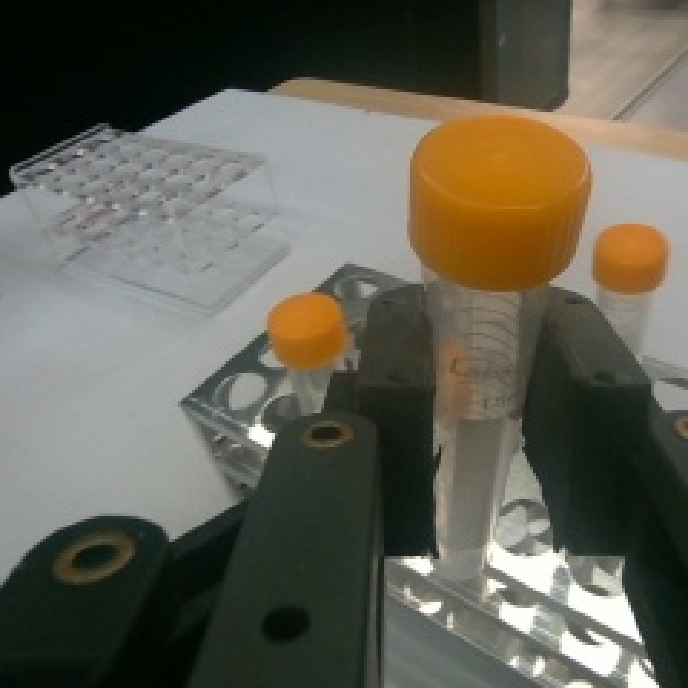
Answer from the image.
Could you check which is nearer to the camera, the orange cap at (503, 179) or the orange-capped tube at (308, 331)?
Answer: The orange cap.
Not the length, the width: how wide is the orange cap at (503, 179), in mm?
Answer: 18 millimeters.
Q: distance between the orange cap at (503, 179) and the orange-capped tube at (308, 331), in mm?
Answer: 114 millimeters.
